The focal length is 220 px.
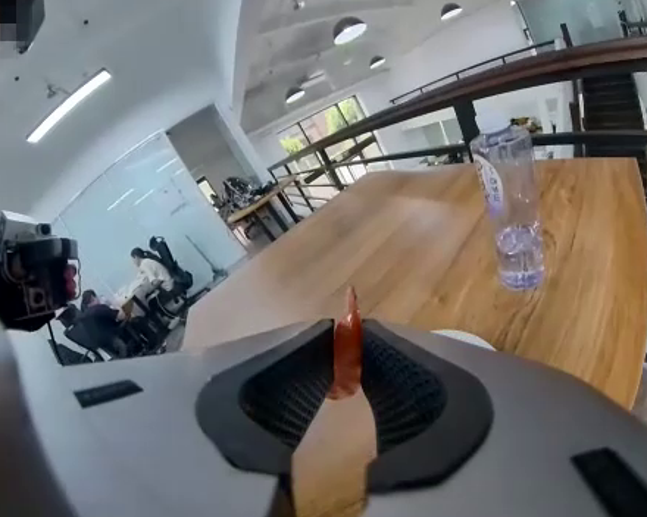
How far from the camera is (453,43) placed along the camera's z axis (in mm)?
3525

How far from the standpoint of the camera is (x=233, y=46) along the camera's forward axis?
139.3cm

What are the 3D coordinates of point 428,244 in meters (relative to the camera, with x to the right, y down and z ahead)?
(0.203, -0.022, 0.402)

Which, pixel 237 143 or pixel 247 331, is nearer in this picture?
pixel 247 331

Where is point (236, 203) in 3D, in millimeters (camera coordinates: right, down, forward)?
(-1004, -598, 2408)

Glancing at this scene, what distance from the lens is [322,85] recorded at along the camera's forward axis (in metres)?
5.043

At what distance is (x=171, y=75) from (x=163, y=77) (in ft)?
0.368

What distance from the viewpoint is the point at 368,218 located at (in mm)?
630

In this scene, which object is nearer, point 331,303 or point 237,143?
point 331,303

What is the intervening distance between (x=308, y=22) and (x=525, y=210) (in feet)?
16.801

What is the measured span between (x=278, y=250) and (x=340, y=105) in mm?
7649

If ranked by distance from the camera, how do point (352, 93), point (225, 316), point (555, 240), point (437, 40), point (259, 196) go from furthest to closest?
point (352, 93) > point (437, 40) > point (259, 196) > point (225, 316) > point (555, 240)

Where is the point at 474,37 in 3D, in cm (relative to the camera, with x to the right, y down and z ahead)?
(369.4, -536.6, 302.4)

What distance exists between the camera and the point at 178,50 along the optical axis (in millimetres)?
2068

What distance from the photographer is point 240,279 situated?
0.779m

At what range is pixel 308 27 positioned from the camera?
9.611ft

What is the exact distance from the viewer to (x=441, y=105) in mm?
561

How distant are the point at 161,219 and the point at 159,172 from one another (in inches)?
27.32

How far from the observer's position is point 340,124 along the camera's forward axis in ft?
21.868

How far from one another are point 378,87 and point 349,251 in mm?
8371

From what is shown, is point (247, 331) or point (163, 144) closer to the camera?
point (247, 331)

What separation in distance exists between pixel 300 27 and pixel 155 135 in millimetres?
3330

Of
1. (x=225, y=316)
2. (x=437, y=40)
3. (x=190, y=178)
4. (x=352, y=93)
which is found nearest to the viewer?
(x=225, y=316)
